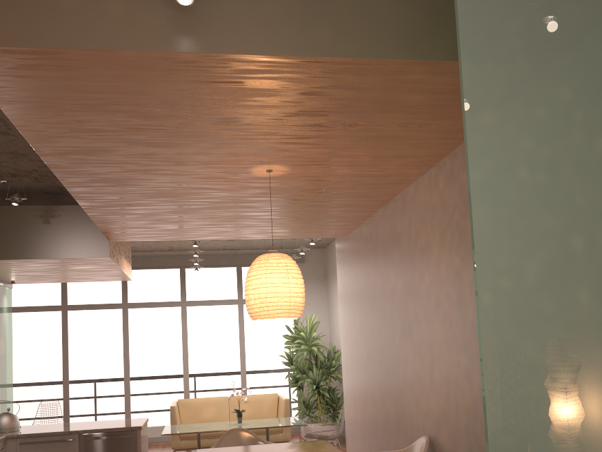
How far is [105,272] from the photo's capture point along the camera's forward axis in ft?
25.0

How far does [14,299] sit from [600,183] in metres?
10.6

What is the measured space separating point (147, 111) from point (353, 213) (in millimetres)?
2930

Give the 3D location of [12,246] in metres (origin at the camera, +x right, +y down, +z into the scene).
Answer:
(-3.02, 0.21, 6.39)

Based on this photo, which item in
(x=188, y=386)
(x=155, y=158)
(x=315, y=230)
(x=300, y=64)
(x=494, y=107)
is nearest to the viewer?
(x=494, y=107)

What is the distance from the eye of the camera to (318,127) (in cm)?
351

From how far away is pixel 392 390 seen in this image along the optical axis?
528 centimetres

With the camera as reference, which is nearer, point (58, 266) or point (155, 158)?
point (155, 158)

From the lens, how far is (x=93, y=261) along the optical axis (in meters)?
6.71

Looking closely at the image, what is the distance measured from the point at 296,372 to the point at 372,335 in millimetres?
3994

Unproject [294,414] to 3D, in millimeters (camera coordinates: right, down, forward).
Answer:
(-128, 3418, 10775)

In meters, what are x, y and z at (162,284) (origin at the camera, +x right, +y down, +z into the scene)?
(-2.49, 1.05, 10.87)

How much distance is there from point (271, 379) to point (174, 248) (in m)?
2.92

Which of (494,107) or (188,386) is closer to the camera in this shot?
(494,107)

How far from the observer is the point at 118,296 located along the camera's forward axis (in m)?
10.7

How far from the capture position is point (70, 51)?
8.35 ft

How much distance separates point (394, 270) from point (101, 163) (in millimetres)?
2548

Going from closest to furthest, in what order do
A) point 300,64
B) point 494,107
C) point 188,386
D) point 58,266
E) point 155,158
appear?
1. point 494,107
2. point 300,64
3. point 155,158
4. point 58,266
5. point 188,386

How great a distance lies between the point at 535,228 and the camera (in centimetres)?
154

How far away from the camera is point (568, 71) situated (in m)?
1.65

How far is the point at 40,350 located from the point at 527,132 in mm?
10358

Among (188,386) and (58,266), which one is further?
(188,386)

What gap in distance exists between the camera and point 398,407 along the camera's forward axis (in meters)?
5.11
